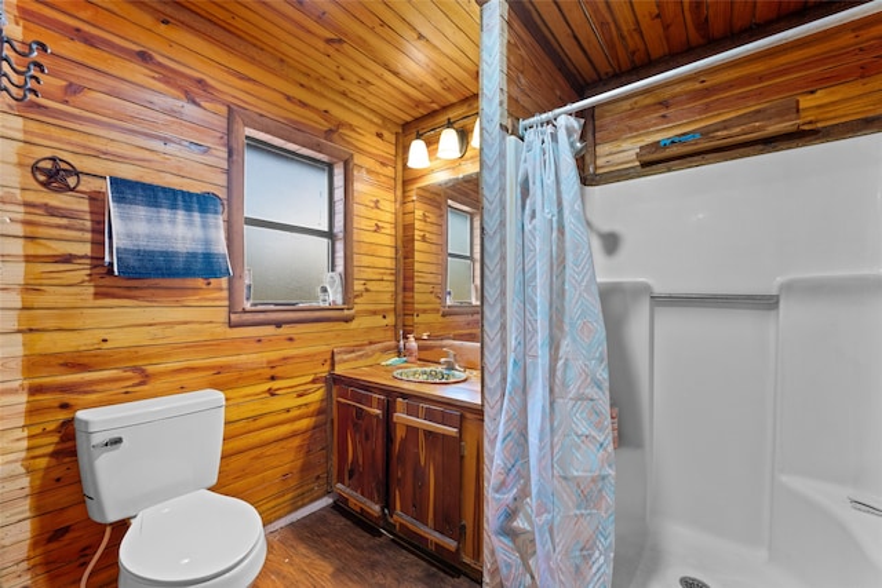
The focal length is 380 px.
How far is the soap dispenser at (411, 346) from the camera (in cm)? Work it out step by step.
Edge pixels: (411, 333), (411, 362)
Actual span ≈ 19.4 cm
Span in pixels = 362 - 333 = 29 px
Depth = focal length × actual span / span in pixels = 380 × 19.4 / 29 = 254.2 cm
